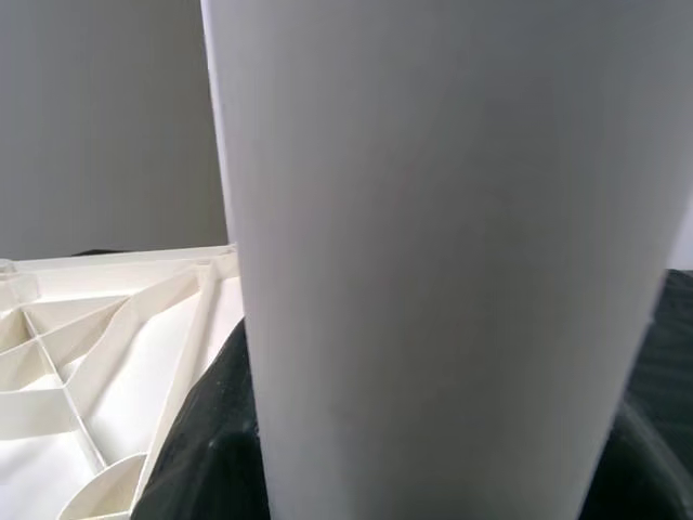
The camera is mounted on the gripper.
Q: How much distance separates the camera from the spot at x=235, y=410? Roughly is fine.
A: Roughly 7 cm.
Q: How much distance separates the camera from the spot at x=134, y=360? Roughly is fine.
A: Roughly 40 cm.
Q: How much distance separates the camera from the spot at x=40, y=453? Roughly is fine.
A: Roughly 29 cm.
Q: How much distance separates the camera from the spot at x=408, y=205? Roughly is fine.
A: Roughly 5 cm.
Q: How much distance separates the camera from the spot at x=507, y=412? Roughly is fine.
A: Roughly 6 cm.
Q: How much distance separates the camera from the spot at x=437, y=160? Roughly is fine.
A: Roughly 5 cm.
